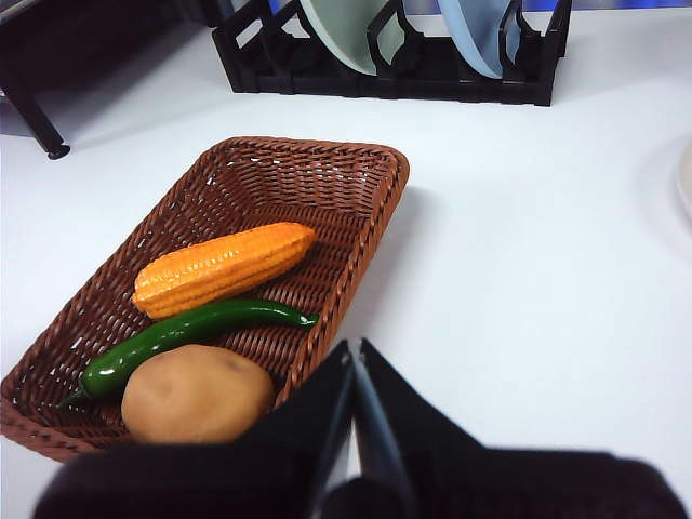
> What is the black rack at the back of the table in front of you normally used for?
Holding dishes upright to dry
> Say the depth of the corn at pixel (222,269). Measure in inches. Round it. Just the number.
14
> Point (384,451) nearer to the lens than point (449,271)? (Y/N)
Y
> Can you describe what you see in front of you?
A brown woven basket holding several food items sits on a white table, with a black rack of dishes behind it and my dark gripper at the bottom of the view.
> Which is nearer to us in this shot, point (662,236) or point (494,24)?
point (662,236)
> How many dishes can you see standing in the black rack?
I can see two dishes standing in the black rack.
